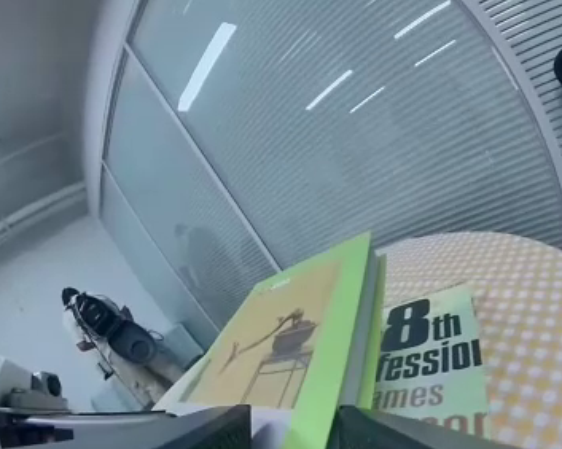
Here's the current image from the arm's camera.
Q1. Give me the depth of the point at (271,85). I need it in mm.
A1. 838 millimeters.

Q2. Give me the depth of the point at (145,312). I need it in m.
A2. 2.476 meters.

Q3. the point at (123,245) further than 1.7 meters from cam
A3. Yes.

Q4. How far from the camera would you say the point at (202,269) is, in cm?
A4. 158.0 centimeters.

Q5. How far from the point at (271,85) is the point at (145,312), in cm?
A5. 268.6 centimeters.

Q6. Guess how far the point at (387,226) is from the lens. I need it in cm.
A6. 76.8 centimeters.

